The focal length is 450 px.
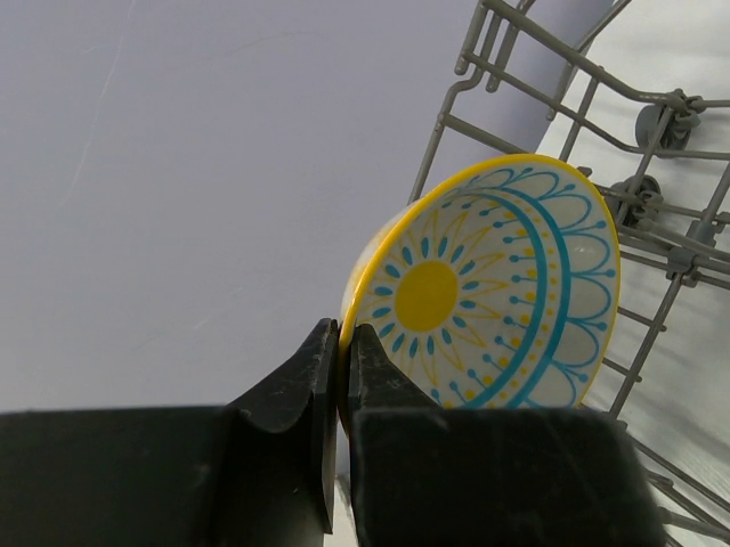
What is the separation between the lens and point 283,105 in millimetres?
307

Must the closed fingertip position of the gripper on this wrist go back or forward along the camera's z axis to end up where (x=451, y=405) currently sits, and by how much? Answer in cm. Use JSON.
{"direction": "forward", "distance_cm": 3.3}

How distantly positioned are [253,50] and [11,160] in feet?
0.543

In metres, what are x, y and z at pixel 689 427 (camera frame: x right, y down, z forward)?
(0.167, 0.077, 0.229)

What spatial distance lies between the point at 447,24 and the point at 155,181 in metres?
0.233

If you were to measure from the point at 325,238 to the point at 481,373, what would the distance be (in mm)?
210

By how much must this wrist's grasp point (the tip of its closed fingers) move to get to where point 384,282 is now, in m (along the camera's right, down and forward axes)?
(0.012, -0.015, 0.020)

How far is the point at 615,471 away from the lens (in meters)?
0.031

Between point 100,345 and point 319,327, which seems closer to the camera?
point 319,327

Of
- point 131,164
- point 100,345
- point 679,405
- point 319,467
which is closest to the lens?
point 319,467

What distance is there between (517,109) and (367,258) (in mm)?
293

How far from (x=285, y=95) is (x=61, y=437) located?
0.307m

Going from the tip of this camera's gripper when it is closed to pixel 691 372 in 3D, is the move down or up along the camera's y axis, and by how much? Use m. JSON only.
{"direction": "down", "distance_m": 0.032}

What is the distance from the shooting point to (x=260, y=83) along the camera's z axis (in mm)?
296

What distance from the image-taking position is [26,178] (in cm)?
28.2

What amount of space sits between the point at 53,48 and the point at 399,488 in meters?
0.325

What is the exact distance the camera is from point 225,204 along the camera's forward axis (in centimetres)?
32.9

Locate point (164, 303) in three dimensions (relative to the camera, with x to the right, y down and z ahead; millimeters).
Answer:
(-162, 19, 354)

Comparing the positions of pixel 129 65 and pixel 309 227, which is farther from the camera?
pixel 309 227

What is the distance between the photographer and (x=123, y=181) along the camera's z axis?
30.0cm

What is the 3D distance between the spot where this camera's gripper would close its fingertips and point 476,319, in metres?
0.070

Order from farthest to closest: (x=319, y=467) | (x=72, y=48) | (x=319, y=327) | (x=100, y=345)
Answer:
(x=100, y=345), (x=72, y=48), (x=319, y=327), (x=319, y=467)

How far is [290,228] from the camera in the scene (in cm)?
35.4

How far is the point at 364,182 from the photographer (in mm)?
355

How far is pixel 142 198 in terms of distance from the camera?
30.9cm

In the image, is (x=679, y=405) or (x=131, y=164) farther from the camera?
(x=131, y=164)

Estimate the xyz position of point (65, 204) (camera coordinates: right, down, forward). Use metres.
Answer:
(-0.203, -0.050, 0.296)
